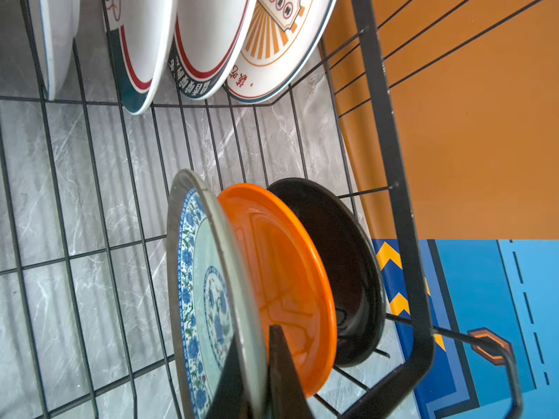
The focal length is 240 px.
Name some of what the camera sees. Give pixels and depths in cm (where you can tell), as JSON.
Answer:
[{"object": "black plate", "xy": [342, 254], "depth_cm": 17.6}, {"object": "orange plate", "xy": [281, 254]}]

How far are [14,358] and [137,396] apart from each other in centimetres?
9.7

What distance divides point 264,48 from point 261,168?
0.120 meters

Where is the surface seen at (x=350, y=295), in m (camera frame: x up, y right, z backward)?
(-0.057, 0.050, -0.173)

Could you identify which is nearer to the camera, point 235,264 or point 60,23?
point 235,264

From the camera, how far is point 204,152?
0.255 m

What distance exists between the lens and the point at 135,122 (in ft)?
0.726

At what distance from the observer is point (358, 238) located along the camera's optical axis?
16.4 cm

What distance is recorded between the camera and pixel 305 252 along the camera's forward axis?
0.467ft

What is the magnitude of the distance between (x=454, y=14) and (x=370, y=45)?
15.3 centimetres

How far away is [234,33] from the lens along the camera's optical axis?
0.161 m

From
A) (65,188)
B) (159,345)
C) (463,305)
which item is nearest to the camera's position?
(65,188)

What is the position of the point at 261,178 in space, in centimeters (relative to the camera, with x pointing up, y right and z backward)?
(3.6, -2.3, -29.1)

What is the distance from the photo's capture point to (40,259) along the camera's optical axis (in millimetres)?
177

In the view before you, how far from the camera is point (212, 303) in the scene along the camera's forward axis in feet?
0.452

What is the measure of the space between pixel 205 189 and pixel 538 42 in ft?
1.036

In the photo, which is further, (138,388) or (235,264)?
(138,388)

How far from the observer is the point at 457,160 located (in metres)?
0.292
